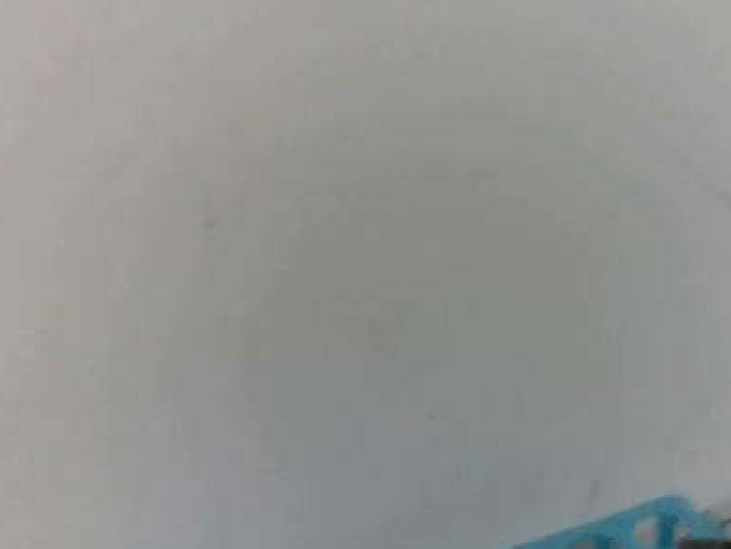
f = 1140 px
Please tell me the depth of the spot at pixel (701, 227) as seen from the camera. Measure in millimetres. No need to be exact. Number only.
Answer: 515
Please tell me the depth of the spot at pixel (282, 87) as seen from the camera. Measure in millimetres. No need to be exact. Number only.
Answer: 425
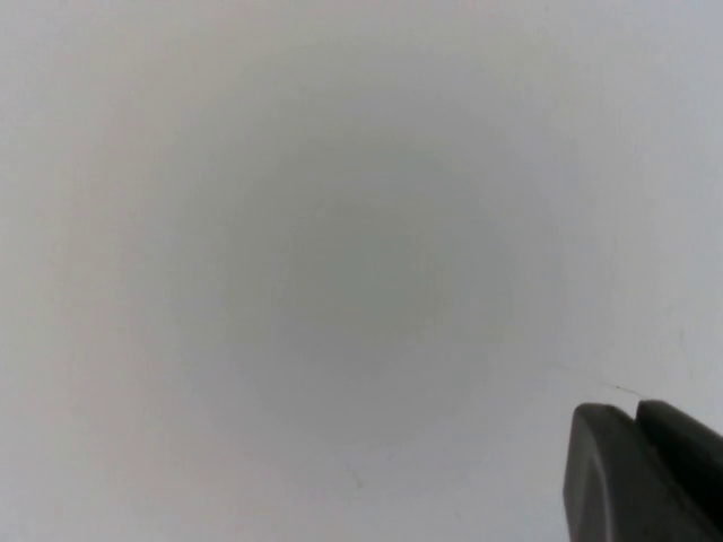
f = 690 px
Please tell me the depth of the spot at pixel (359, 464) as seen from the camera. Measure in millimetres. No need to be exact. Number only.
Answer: 490
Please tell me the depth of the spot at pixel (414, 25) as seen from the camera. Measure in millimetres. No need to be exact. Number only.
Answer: 490
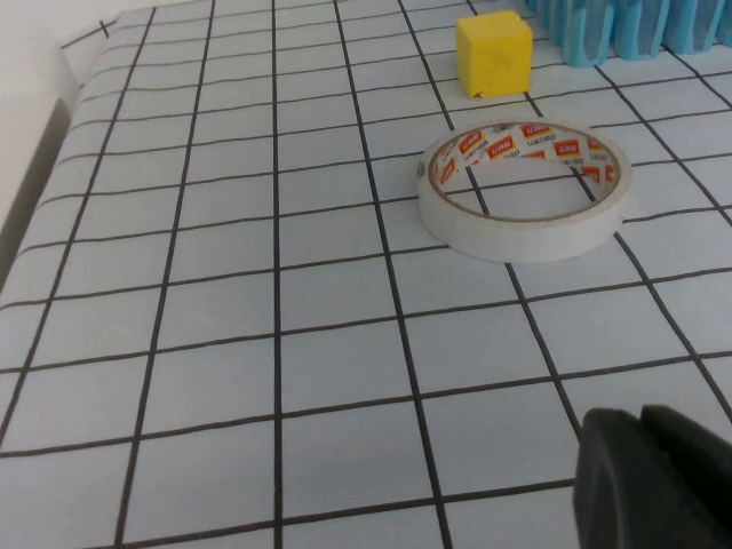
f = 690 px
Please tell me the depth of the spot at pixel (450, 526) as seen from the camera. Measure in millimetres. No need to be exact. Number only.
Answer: 210
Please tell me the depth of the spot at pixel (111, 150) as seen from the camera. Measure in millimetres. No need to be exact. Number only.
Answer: 411
